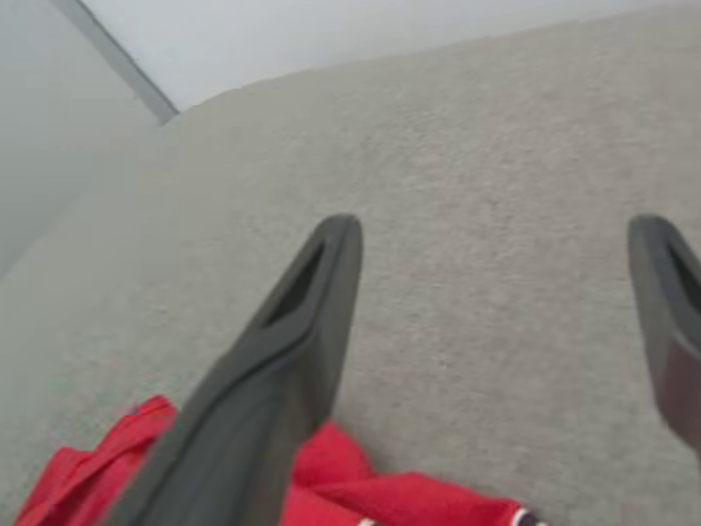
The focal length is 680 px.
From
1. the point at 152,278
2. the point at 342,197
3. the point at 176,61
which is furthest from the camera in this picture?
the point at 176,61

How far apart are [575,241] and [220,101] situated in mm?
495

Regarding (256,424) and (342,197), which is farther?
(342,197)

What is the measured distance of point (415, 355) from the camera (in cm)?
27.6

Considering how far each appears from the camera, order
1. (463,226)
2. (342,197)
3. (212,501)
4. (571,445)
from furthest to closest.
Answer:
(342,197)
(463,226)
(571,445)
(212,501)

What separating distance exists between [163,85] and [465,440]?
1035 millimetres

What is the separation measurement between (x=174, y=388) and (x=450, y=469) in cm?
17.1

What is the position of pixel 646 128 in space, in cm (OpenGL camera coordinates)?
(13.6, 6.2, -29.1)

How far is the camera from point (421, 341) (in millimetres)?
280

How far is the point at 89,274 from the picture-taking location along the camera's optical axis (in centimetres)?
52.2

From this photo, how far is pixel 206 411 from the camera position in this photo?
7.7 centimetres

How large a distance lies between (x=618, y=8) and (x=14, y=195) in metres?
0.877

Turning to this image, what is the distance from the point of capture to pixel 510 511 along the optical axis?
0.201 m

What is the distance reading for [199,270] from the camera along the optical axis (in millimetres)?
427

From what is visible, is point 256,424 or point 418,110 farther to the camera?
point 418,110

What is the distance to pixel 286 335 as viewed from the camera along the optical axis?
85 mm

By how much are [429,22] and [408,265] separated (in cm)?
46.4

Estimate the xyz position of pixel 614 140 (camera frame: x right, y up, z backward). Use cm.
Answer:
(12.2, 5.7, -29.6)

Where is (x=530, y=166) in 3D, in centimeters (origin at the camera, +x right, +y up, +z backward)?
(8.7, 4.7, -31.8)

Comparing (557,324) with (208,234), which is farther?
(208,234)

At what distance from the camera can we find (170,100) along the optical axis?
1170 millimetres

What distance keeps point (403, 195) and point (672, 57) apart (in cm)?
16.0

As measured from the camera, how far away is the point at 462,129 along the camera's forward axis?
0.378 meters
